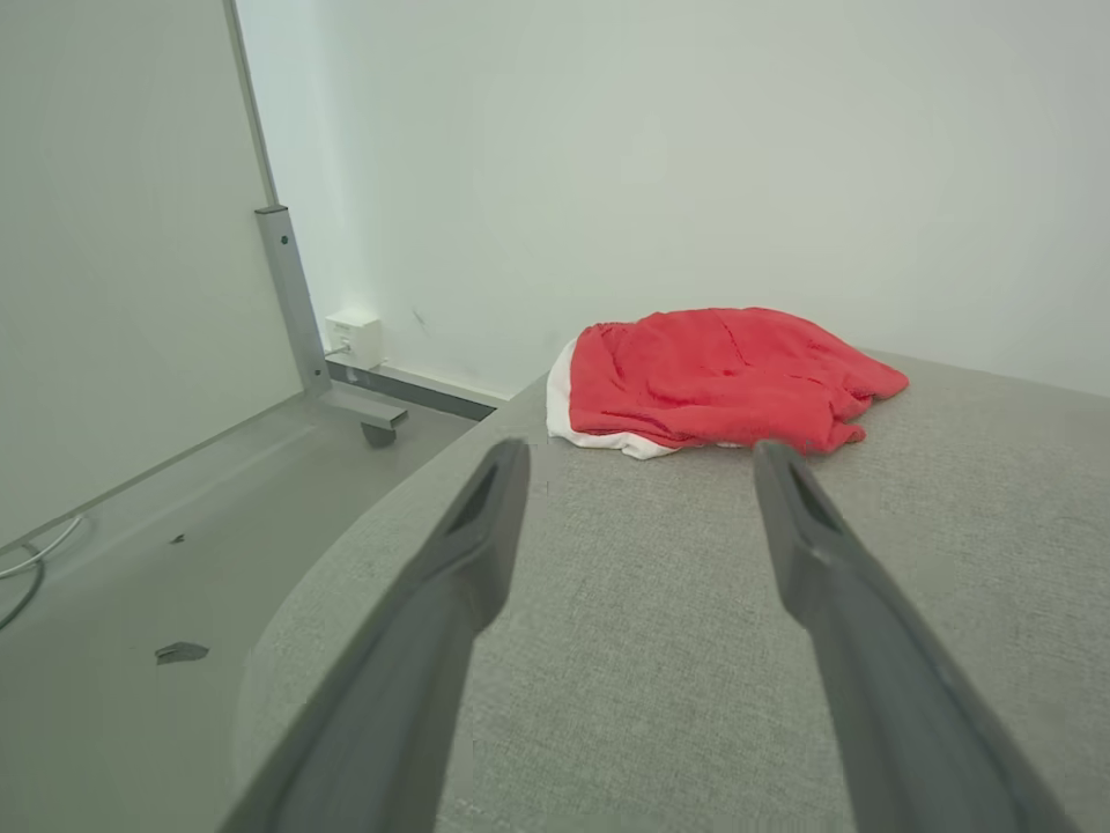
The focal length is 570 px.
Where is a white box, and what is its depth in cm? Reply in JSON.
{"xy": [353, 337], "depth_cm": 103.9}
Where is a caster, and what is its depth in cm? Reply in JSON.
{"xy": [372, 417], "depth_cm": 95.0}
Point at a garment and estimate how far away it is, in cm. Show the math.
Position in the image: (715, 376)
Edge pixels: (547, 389), (904, 375)
Size in the image = √((904 − 547)² + (389 − 375)²) = 357 px
True size ≈ 27.6 cm
Depth = focal length × true size / size in the image = 570 × 27.6 / 357 = 44.1 cm
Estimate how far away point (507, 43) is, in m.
0.736
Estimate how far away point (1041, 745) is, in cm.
20.7
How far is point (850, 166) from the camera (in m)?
0.638
